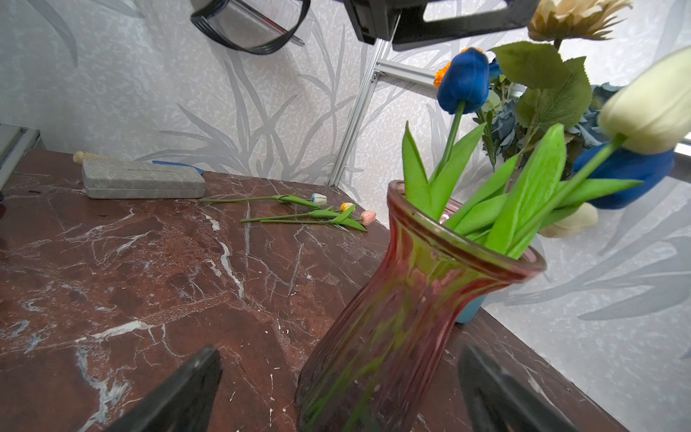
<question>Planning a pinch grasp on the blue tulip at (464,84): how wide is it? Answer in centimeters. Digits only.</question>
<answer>3.3</answer>
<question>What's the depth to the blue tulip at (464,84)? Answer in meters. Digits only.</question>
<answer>0.171</answer>
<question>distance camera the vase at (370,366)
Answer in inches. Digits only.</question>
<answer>6.6</answer>
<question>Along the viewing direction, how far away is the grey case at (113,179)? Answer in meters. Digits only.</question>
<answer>0.368</answer>
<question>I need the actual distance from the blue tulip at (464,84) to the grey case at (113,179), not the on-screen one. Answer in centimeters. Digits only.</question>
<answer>47.2</answer>
